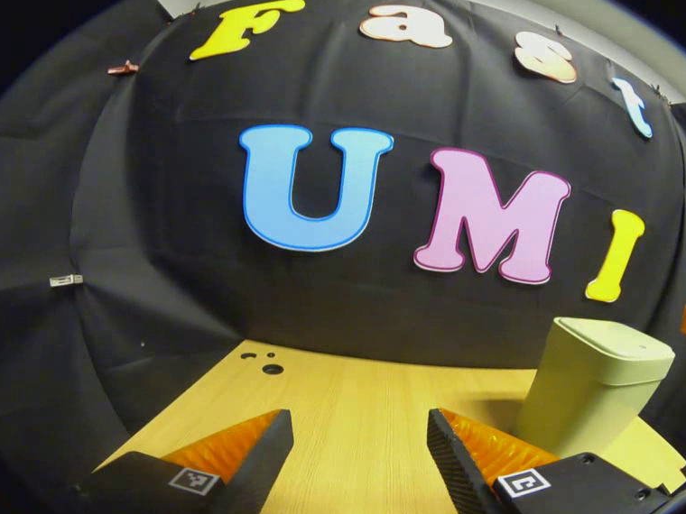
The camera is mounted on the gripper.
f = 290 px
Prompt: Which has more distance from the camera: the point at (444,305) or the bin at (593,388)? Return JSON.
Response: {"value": "point at (444,305)"}

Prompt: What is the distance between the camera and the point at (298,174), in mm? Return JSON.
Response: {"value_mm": 617}

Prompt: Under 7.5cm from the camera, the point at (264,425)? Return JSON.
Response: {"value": false}

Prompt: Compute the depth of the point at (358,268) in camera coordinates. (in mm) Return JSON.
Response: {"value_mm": 654}

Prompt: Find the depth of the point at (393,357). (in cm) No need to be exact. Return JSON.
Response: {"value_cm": 72}

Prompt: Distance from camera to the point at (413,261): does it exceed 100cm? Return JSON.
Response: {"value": false}

